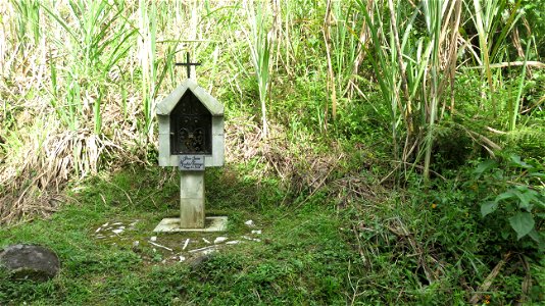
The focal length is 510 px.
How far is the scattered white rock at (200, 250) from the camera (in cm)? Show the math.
Edge pixels: (189, 252), (216, 246)
Physical size ~ 22.2 cm
Apparent size = sqrt((216 - 189)**2 + (252 - 246)**2) = 28 px
Depth = focal length * physical size / apparent size = 510 * 22.2 / 28 = 404.4 cm
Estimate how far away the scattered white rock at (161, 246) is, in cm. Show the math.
Edge pixels: (147, 240), (173, 251)
Physical size ~ 22.4 cm
Apparent size = sqrt((173 - 147)**2 + (251 - 240)**2) = 28 px
Depth = focal length * physical size / apparent size = 510 * 22.4 / 28 = 408.0 cm
